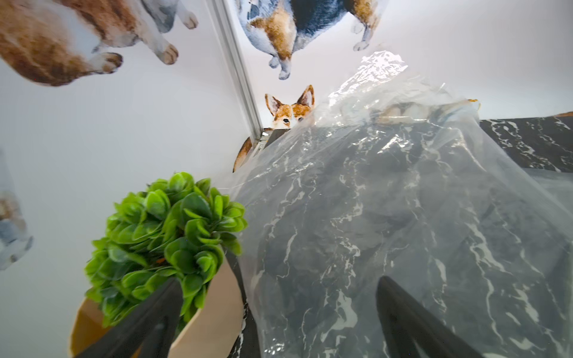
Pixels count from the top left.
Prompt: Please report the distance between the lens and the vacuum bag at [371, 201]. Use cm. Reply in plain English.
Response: The camera sees the vacuum bag at [371, 201] at a depth of 34.6 centimetres.

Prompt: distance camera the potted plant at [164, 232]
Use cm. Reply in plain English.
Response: In this image, the depth of the potted plant at [164, 232] is roughly 16.6 centimetres.

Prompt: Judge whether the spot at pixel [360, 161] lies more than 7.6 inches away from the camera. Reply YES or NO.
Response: YES

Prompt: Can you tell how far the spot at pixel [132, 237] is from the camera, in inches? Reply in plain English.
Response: The spot at pixel [132, 237] is at a depth of 6.5 inches.

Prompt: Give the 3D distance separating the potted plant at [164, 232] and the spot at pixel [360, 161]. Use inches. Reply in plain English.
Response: The Euclidean distance from the potted plant at [164, 232] to the spot at pixel [360, 161] measures 15.0 inches.

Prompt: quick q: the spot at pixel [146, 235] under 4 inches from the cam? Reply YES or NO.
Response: NO

